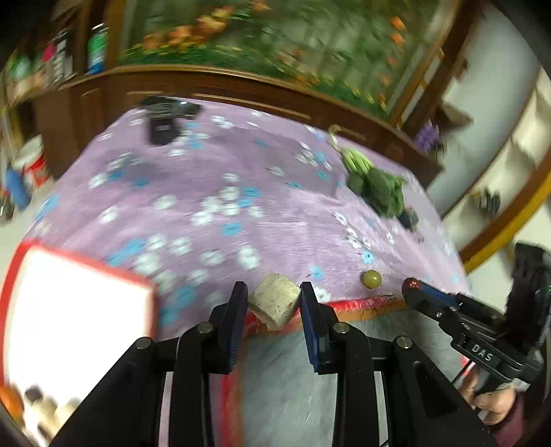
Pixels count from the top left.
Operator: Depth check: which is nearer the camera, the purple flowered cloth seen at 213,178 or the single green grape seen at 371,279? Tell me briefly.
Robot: The single green grape is nearer the lens.
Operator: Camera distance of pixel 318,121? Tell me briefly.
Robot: About 109.3 centimeters.
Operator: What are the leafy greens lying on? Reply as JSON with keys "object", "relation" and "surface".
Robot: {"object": "leafy greens", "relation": "on", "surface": "purple flowered cloth"}
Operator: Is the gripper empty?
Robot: No, it's holding something.
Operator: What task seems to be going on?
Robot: Picking up and moving small food items.
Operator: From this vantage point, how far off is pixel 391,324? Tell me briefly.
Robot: Estimated at 22.2 centimeters.
